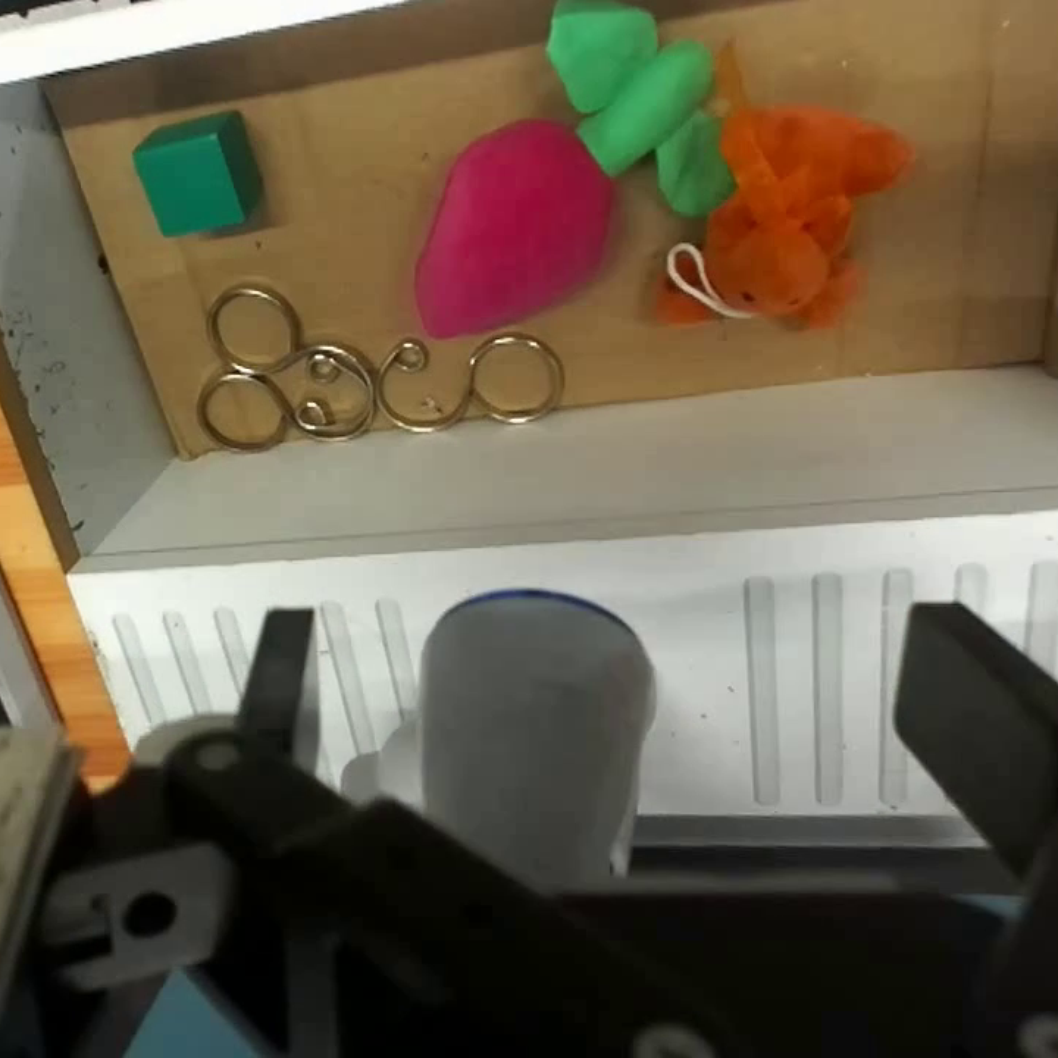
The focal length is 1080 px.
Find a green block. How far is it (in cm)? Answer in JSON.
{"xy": [199, 174], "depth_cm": 35.8}
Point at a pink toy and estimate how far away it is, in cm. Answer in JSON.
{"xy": [517, 228], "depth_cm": 33.6}
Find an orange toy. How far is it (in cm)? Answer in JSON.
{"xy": [789, 204], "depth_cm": 32.0}
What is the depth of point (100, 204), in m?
0.398
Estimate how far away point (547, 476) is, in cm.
37.3
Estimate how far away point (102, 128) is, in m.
0.381
